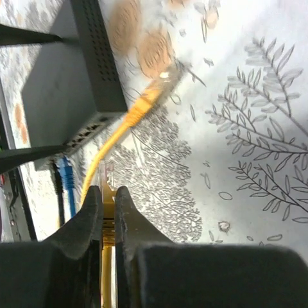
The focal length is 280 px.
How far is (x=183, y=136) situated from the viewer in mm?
160

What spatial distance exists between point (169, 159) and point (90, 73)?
0.081 meters

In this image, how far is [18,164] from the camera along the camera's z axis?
0.197m

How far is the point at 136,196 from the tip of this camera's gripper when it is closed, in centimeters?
5.5

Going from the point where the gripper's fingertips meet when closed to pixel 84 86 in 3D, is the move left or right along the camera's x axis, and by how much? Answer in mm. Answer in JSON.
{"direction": "left", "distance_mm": 24}

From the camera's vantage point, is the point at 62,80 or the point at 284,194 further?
the point at 62,80

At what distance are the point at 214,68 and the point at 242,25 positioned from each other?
2.1 centimetres

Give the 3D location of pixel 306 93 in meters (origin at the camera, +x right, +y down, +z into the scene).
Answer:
(0.056, -0.023, 0.113)

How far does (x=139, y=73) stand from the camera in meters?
0.183

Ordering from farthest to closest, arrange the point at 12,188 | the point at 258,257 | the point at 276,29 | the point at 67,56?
the point at 12,188, the point at 67,56, the point at 276,29, the point at 258,257

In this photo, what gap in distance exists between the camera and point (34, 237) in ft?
1.423

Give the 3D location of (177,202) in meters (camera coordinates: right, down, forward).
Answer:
(0.013, 0.029, 0.169)

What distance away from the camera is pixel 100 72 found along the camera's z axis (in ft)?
0.633

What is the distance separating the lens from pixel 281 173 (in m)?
0.122

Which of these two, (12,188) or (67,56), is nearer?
(67,56)

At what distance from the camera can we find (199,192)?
0.511ft

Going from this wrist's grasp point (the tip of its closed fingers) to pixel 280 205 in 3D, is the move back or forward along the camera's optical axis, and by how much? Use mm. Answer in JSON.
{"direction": "back", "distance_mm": 24}

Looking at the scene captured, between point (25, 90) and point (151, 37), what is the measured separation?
191mm

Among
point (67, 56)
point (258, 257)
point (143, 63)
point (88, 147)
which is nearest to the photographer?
point (258, 257)

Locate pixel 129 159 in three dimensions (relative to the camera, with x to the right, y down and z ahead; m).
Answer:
(-0.018, 0.004, 0.201)

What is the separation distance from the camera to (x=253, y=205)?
0.436ft

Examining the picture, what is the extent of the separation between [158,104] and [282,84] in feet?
0.241

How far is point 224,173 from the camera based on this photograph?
0.467 feet

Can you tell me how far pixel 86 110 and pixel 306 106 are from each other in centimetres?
13.1

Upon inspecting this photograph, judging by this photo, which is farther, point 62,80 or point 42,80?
point 42,80

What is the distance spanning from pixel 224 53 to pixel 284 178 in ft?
0.204

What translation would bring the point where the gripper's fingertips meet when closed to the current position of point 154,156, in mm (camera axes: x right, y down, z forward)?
(23, -19, 34)
